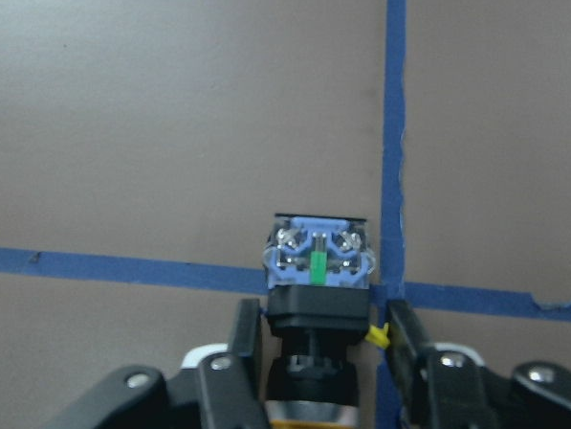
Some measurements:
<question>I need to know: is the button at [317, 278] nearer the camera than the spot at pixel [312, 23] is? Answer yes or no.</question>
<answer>yes</answer>
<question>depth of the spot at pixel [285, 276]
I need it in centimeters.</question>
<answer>approximately 14.6 centimeters</answer>
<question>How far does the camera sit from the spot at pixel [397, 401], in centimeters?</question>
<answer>approximately 15.7 centimeters</answer>
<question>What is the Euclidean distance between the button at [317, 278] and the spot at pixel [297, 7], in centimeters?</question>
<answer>approximately 14.9 centimeters</answer>
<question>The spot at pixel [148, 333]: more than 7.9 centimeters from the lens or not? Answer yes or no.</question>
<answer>yes</answer>
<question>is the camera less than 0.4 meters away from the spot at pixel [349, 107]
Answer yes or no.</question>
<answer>yes</answer>
